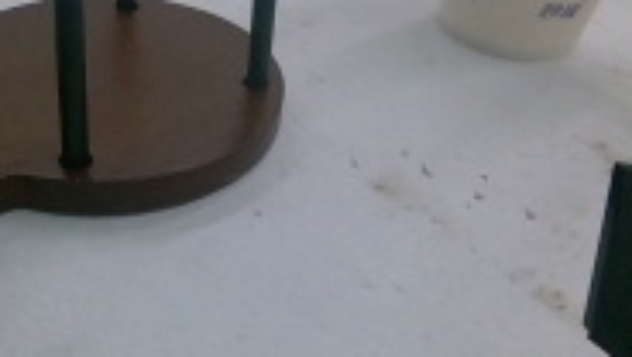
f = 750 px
(1) Which is the closer of the two, pixel (101, 94) or pixel (420, 12)? Tell me briefly.
Solution: That would be pixel (101, 94).
(2) I'd like to know the distance between pixel (101, 94) and pixel (173, 152). Tell me briefly.
Solution: ~3.5 cm
(3) How far does pixel (290, 63) lie from the point of view of this shot? Tell me briefly.
Solution: Around 26.2 cm.
(4) Which of pixel (499, 66) or pixel (297, 204) is the shorter distance from the camera? Tell me briefly.
Solution: Going with pixel (297, 204).
(5) which of pixel (173, 152) and pixel (310, 29) does the camera see from farther away
Tell me briefly.
Solution: Probably pixel (310, 29).
(6) distance pixel (297, 204) and pixel (310, 29)
Tell me briefly.
Solution: Around 10.7 cm.
